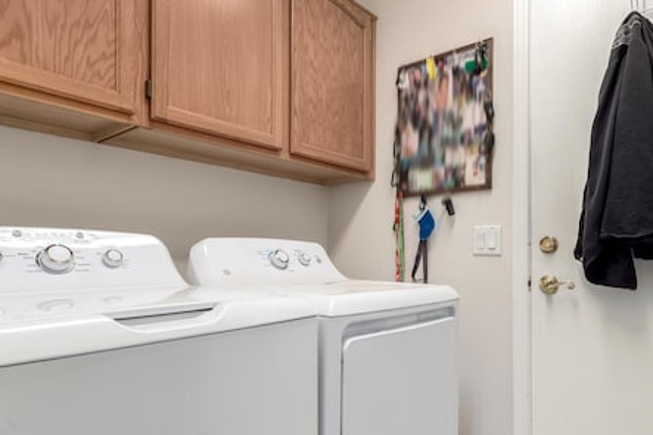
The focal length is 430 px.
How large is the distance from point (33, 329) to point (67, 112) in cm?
88

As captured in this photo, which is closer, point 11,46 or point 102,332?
point 102,332

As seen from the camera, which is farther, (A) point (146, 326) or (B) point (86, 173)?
(B) point (86, 173)

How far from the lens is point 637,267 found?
1.36 metres

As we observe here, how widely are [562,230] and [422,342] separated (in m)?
0.72

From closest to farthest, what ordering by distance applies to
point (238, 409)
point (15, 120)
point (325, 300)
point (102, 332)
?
1. point (102, 332)
2. point (238, 409)
3. point (325, 300)
4. point (15, 120)

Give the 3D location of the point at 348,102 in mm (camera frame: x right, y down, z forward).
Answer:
(106, -513, 1999)

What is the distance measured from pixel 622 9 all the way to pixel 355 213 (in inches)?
51.4

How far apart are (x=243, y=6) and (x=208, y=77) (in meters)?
0.32

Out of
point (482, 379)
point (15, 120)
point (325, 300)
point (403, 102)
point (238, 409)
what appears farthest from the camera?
point (403, 102)

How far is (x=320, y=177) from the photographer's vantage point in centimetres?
220

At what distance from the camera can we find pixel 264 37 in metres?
1.66

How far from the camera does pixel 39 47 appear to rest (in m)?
1.15

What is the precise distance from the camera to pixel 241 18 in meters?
1.59

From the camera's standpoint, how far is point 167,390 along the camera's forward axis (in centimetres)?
70

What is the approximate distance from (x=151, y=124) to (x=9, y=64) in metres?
0.35

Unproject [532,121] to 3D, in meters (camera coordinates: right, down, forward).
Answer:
(0.79, -0.36, 1.63)

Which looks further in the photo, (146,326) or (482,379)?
(482,379)

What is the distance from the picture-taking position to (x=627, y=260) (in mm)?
1288

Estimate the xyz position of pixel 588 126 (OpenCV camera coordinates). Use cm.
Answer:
(92, -32, 149)

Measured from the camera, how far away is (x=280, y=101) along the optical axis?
67.1 inches

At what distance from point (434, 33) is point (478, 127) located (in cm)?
50

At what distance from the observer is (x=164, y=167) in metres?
1.72
